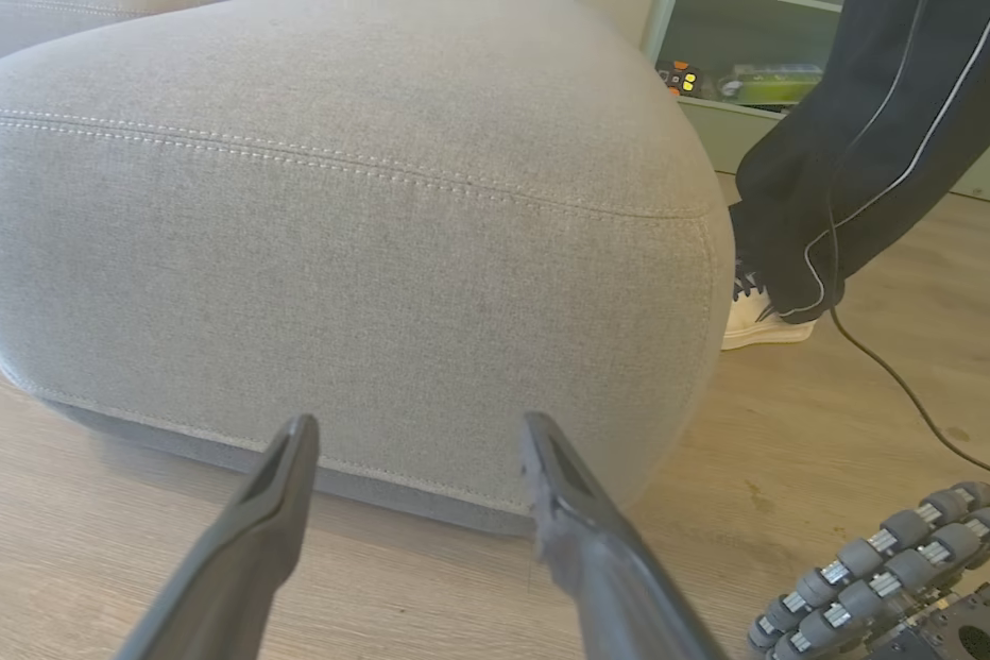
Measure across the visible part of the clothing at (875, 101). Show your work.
Actual span ≈ 20.3 cm
Endpoints: (828, 59), (959, 177)
Span in pixels = √((959 − 828)² + (177 − 59)²) = 176 px
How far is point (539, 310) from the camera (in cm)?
28.5
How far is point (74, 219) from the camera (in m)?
0.314
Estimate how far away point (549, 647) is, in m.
0.425
